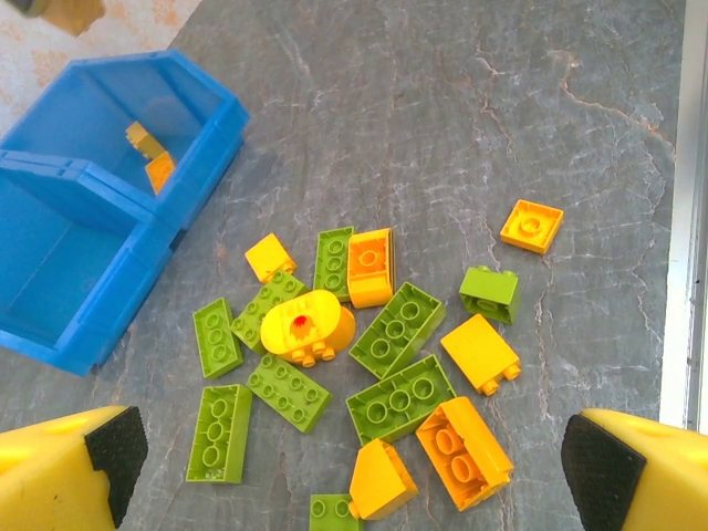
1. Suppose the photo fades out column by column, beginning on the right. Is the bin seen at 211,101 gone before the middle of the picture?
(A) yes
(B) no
(B) no
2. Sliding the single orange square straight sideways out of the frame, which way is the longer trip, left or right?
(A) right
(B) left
(B) left
